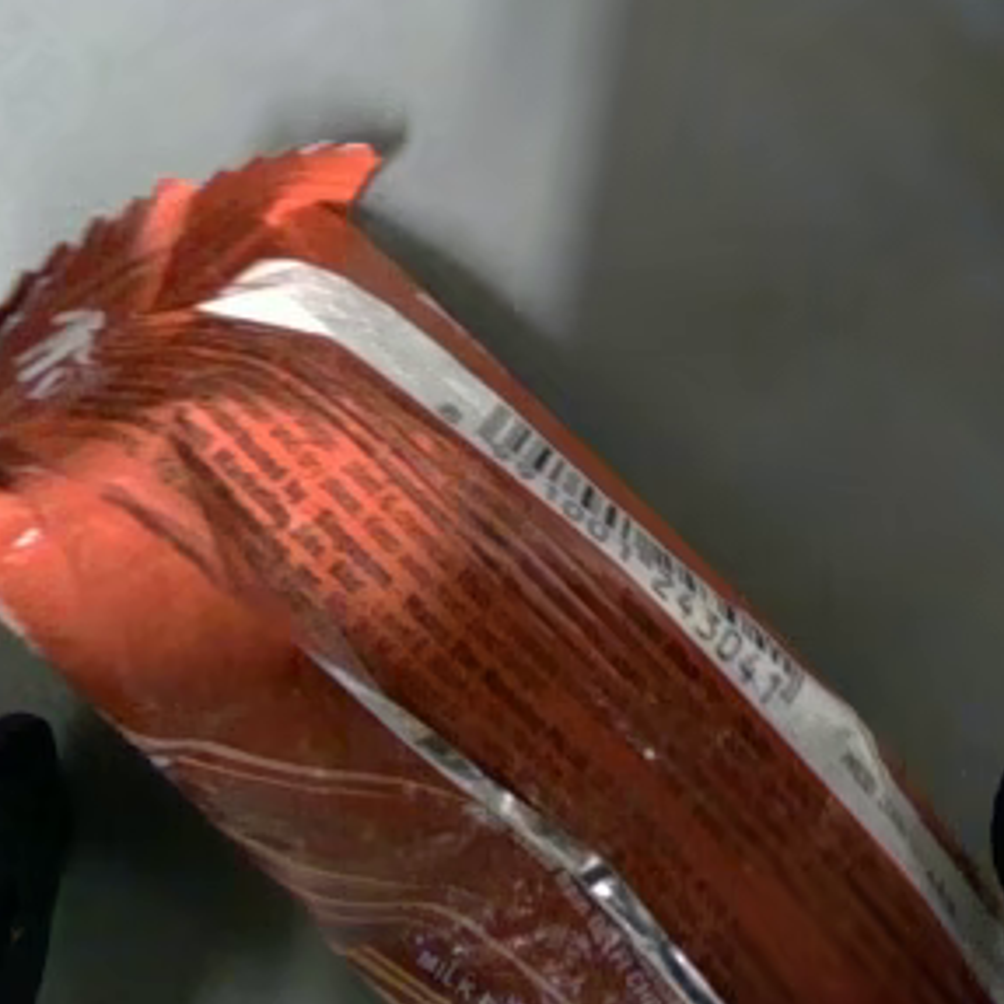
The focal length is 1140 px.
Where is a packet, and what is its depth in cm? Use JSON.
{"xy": [229, 470], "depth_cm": 7.6}
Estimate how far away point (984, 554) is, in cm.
11.6
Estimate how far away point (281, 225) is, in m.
0.088
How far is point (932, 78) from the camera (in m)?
0.120
